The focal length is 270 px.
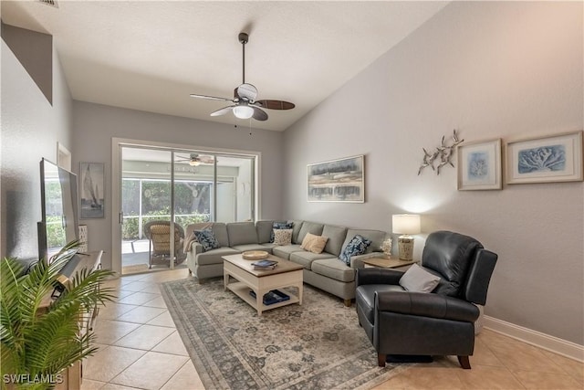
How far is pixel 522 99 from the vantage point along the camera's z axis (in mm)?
2596

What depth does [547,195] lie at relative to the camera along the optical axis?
8.01ft

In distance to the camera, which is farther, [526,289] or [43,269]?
[526,289]

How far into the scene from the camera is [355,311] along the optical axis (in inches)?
124

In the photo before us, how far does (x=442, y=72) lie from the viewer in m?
3.24

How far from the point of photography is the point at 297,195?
19.1 feet

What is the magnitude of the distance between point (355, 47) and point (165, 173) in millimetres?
3878

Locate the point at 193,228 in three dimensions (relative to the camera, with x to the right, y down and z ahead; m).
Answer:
(-1.78, 0.61, 4.87)

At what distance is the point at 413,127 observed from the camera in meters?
3.58

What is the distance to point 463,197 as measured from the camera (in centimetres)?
306

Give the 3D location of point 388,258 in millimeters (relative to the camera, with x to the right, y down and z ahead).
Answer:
(1231, 817, 3436)

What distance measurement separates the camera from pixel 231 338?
2557 mm

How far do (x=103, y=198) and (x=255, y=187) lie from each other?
9.25ft

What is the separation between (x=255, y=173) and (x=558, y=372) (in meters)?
5.25

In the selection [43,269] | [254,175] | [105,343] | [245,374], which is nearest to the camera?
[43,269]

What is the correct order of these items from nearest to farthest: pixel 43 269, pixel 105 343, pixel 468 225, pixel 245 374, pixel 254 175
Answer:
pixel 43 269
pixel 245 374
pixel 105 343
pixel 468 225
pixel 254 175

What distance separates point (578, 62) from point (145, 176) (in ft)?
19.0

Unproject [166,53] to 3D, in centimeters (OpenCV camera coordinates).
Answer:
(-159, -180, 341)

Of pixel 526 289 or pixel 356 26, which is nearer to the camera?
pixel 526 289

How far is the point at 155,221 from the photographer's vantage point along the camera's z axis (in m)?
4.87

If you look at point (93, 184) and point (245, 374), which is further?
point (93, 184)

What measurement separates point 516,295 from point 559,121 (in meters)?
1.67

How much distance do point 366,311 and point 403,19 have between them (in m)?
3.37
